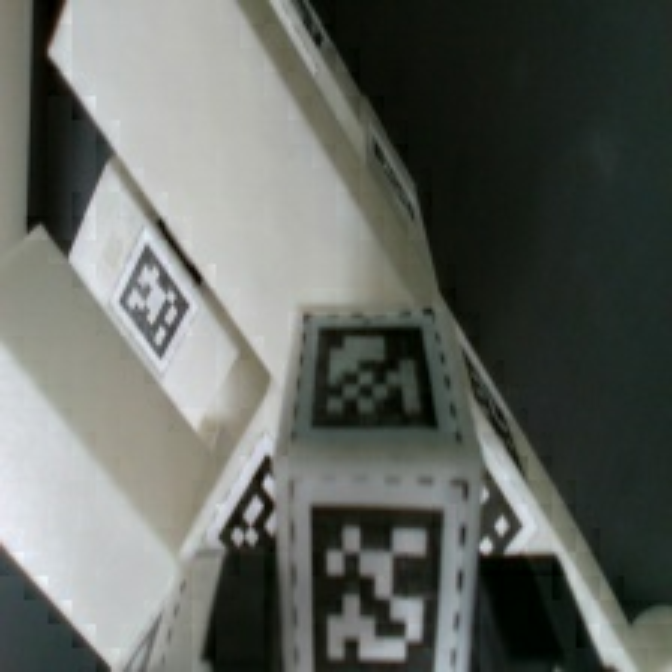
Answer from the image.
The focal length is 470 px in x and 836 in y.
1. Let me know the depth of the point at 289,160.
The camera is separated from the point at 289,160 by 0.098 metres.
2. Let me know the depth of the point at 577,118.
The camera is separated from the point at 577,118 by 0.189 metres.
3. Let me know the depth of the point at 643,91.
The camera is separated from the point at 643,91 by 0.186 metres.
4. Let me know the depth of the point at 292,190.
The camera is separated from the point at 292,190 by 0.099 metres.
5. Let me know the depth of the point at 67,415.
The camera is separated from the point at 67,415 by 0.110 metres.
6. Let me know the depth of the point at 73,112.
The camera is separated from the point at 73,112 by 0.194 metres.
